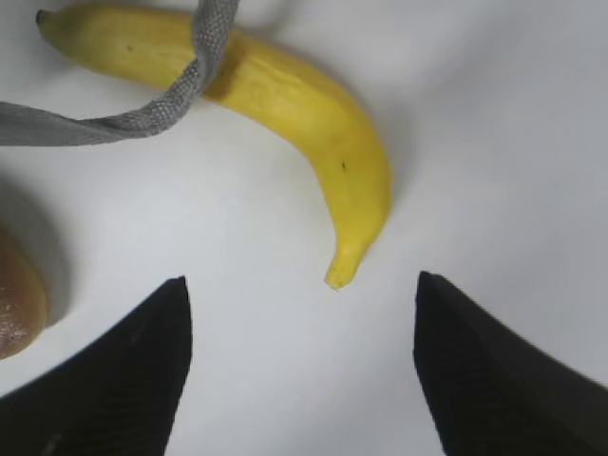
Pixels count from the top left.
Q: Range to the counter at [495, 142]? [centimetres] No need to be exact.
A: about 26cm
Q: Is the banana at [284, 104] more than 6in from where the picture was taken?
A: yes
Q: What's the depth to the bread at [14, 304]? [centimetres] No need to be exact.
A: about 23cm
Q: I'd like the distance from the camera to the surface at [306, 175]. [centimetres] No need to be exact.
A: about 26cm
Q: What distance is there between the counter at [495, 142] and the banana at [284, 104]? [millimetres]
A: about 125mm
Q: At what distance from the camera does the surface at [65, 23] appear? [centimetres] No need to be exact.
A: about 22cm
